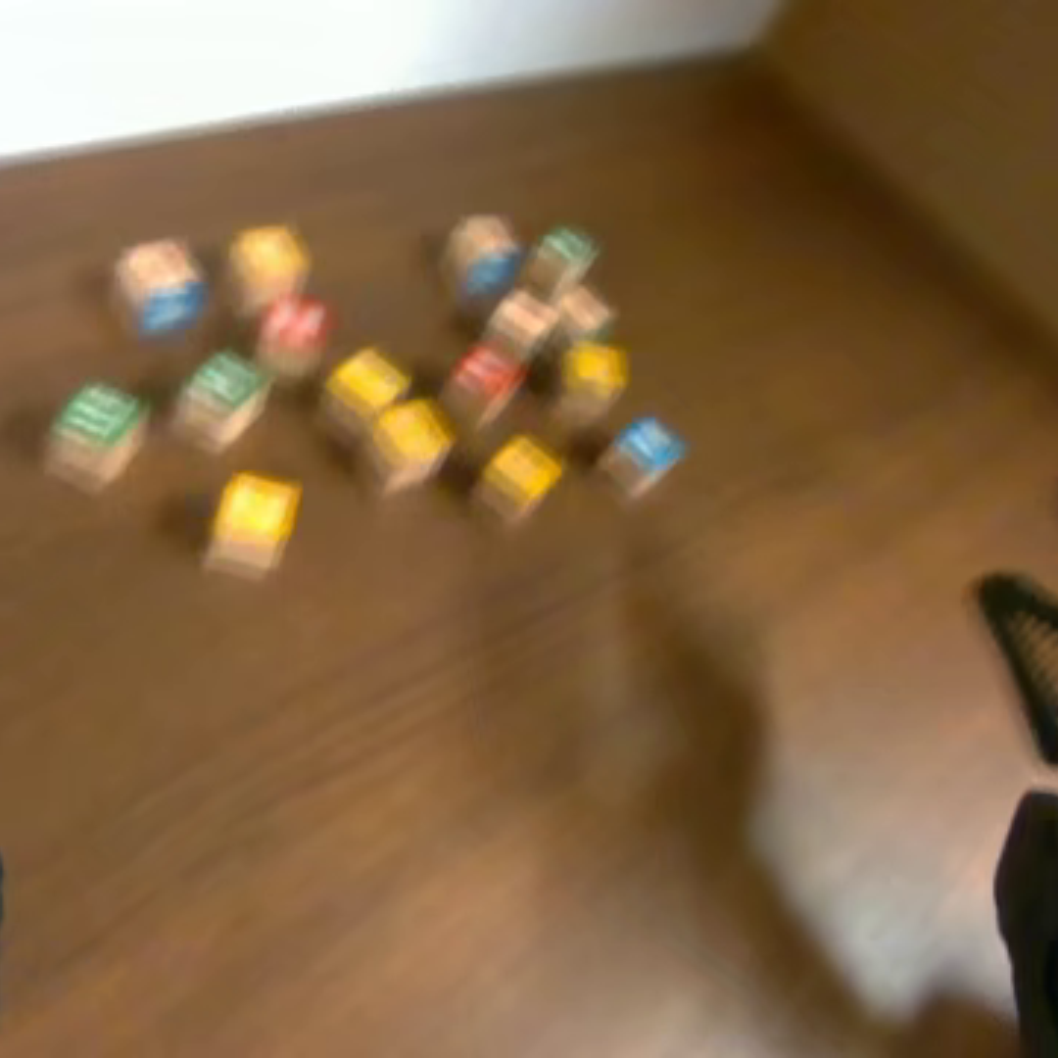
**Does the small cube at (254,518) measure under 2.4cm across?**
no

**If we moved the small cube at (254,518) instead of the camera, which way sideways would it need to go to be horizontally centred in the photo?**
right

**what's the camera-frame offset from the pale-wood cube at (98,430) to the small cube at (254,518) (left/right, up/down, forward/back)? In centimeters, please.**
right 7.4, then down 4.2, then forward 0.1

